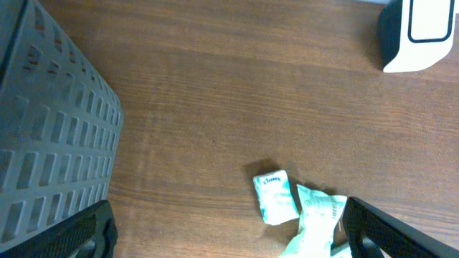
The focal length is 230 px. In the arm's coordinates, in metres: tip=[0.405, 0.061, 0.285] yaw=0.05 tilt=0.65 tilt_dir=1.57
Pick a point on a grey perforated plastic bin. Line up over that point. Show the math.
Grey perforated plastic bin: pixel (61, 111)
Going straight down, the gripper lands at: (222, 183)
Offset right in the picture ≈ -0.152 m
Offset up in the picture ≈ 0.071 m
Picture right, in the arm's axes = (cos(yaw), sin(yaw)) = (cos(0.05), sin(0.05)) = (0.999, 0.050)
Picture up, in the arm's axes = (-sin(yaw), cos(yaw)) = (-0.050, 0.999)
Move = offset right × picture right + offset up × picture up = -0.152 × (0.999, 0.050) + 0.071 × (-0.050, 0.999) = (-0.155, 0.063) m
New position = tip + move = (0.405, 0.061) + (-0.155, 0.063) = (0.250, 0.124) m
Length of the move = √((-0.155)² + 0.063²) = 0.167 m
Lined up to begin with (within 0.02 m)? 0.167 ≥ 0.02, so no
